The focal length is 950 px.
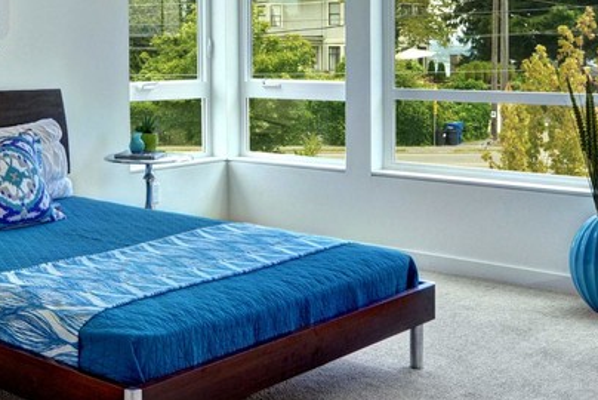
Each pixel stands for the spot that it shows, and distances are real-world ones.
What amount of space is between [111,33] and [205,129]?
117 centimetres

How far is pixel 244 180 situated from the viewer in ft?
21.1

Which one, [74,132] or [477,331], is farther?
[74,132]

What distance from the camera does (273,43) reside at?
637cm

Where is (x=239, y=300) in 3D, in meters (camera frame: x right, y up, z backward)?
(-0.20, -0.31, -3.09)

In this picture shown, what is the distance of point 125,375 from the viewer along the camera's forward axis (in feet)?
8.78

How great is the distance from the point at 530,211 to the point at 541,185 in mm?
148

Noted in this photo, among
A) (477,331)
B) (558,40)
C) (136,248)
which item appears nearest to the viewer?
(136,248)

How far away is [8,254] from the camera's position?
3.56 m

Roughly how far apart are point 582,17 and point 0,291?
3.47 metres

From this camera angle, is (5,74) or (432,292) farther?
(5,74)

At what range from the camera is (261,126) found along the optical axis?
6.49 m

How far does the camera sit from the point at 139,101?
600 centimetres

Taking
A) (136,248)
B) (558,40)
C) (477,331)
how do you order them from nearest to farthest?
(136,248) → (477,331) → (558,40)

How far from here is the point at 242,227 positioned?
409 centimetres

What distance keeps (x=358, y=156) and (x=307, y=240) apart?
6.86 ft

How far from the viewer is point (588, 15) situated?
5.17 m

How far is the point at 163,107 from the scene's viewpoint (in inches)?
243

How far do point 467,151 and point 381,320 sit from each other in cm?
230

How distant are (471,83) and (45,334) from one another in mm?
3414

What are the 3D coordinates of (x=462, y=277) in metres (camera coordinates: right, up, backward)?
(0.87, -0.41, -5.54)

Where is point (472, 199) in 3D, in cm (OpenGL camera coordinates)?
(93, 2, -552)

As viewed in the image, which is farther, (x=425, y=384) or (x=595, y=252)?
(x=595, y=252)
